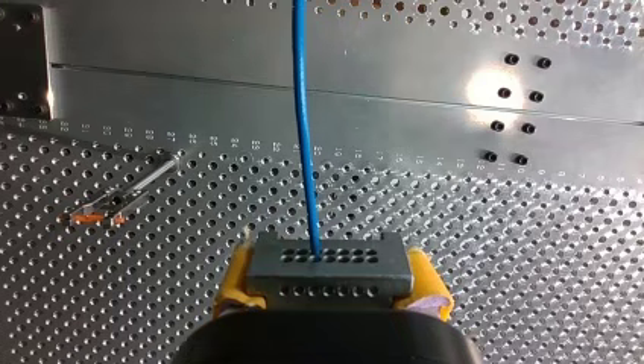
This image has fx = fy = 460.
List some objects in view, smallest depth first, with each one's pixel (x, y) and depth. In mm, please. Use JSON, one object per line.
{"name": "black metal plate", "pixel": [23, 59], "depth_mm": 409}
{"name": "black bolt", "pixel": [5, 106], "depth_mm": 421}
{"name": "black bolt", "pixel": [40, 109], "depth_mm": 423}

